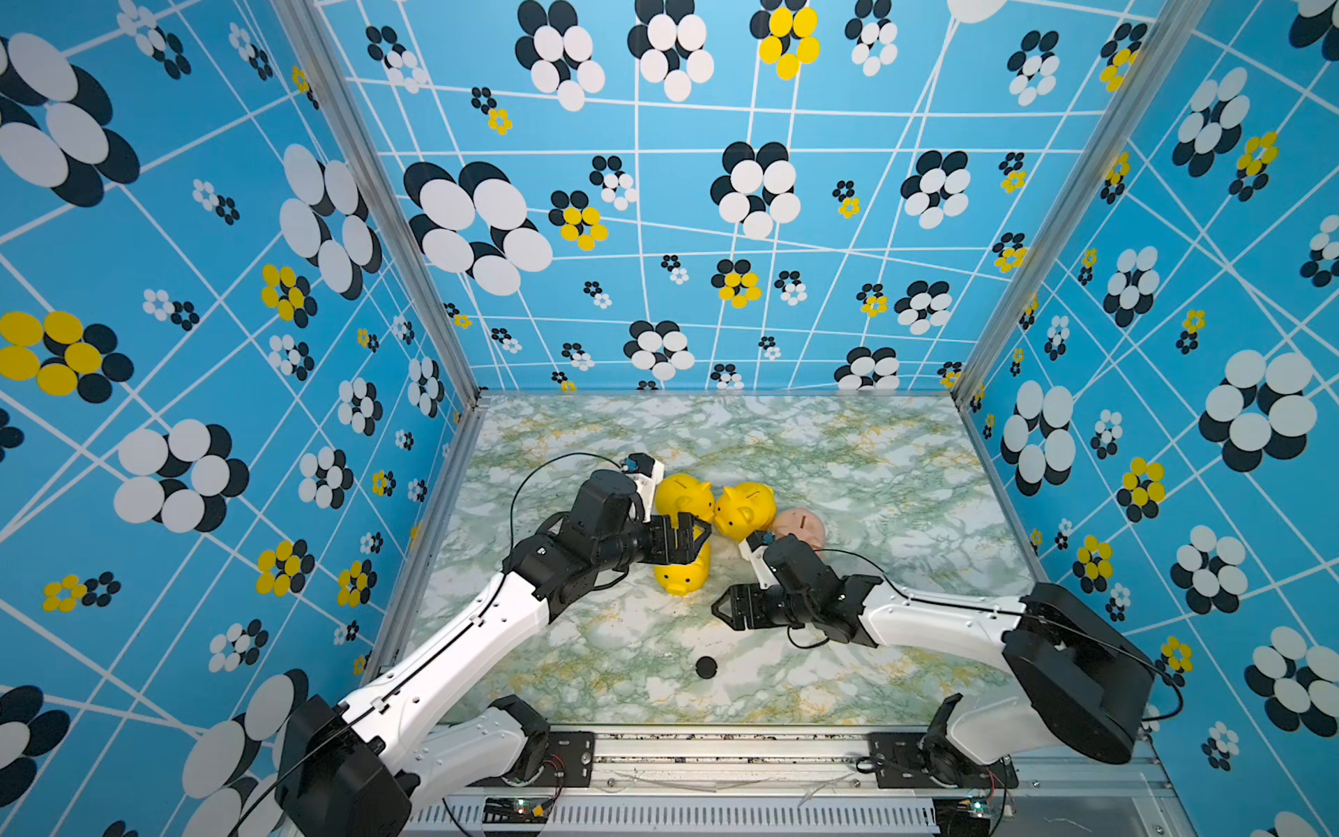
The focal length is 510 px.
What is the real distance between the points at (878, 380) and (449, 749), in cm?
111.0
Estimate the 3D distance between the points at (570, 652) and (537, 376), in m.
0.65
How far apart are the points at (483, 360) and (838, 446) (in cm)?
83.4
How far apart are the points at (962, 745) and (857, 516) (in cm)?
45.3
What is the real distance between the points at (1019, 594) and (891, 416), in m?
0.44
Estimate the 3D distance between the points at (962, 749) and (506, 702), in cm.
57.8
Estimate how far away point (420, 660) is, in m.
0.45
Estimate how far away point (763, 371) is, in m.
1.21
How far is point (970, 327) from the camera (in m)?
1.12
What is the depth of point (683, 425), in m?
1.17
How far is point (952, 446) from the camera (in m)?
1.13
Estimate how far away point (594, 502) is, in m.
0.57
